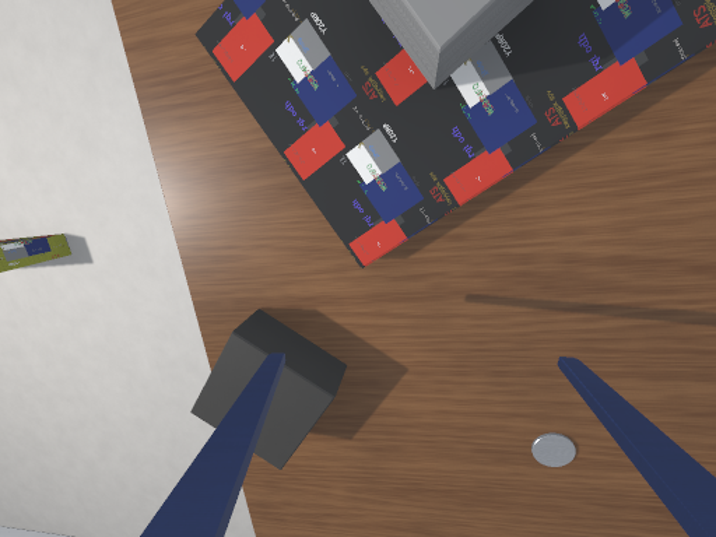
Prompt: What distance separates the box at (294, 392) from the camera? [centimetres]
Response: It's roughly 17.1 centimetres from the lens.

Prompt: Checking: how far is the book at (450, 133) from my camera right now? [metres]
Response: 0.134 metres.

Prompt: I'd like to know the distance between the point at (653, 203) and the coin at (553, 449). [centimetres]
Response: Roughly 13.7 centimetres.

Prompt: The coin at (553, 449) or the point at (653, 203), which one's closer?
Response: The point at (653, 203) sits closer.

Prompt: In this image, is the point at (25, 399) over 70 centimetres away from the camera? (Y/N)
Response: Y

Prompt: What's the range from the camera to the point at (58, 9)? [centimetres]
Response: Estimated at 78.9 centimetres.

